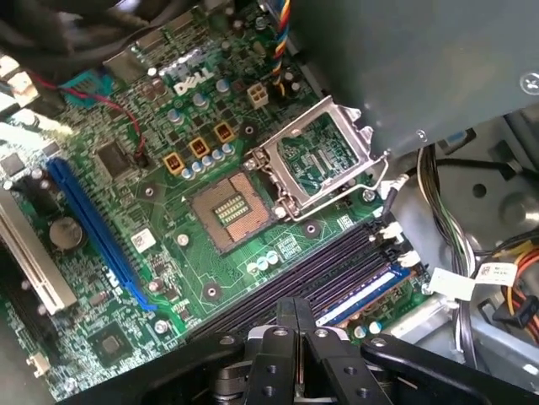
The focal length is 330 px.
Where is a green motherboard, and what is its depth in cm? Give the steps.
Pixel: (163, 213)
Opposite edges: (93, 105), (226, 306)
Apparent size = sqrt((226 - 93)^2 + (306 - 105)^2) = 241 px
Physical size ≈ 15.4 cm
Distance from the camera = focal length * physical size / apparent size = 330 * 15.4 / 241 = 21.1 cm
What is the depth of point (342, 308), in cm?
18.8
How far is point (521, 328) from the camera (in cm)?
19.1
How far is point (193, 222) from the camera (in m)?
0.212
